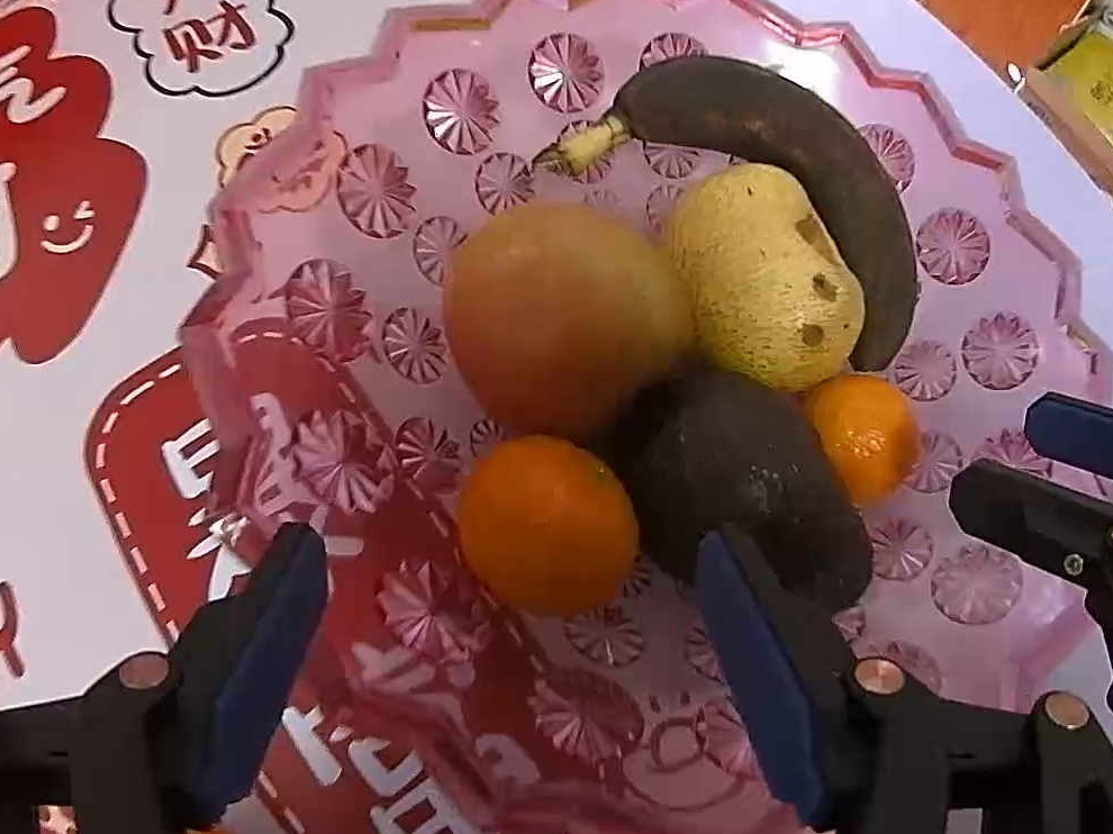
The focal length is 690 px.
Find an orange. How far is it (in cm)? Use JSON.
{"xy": [548, 529], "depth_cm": 15.0}
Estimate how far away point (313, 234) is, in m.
0.183
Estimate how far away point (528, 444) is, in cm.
16.1
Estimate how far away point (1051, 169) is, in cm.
30.6
